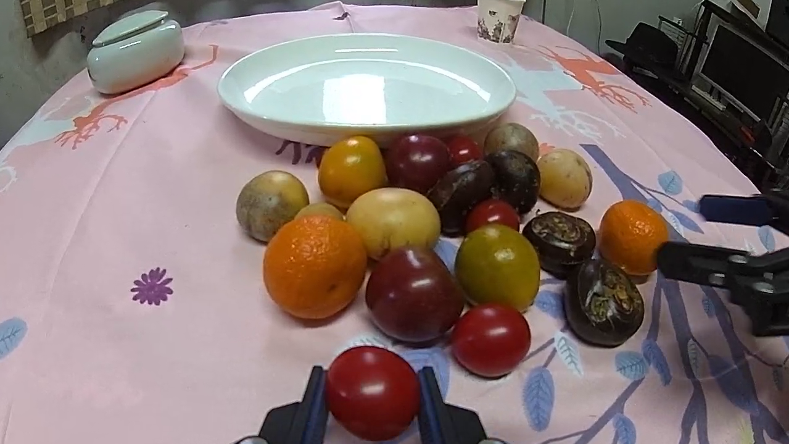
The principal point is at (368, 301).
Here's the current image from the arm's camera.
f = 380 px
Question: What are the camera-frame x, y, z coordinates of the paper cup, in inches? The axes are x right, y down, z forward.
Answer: (7.0, -14.6, 16.0)

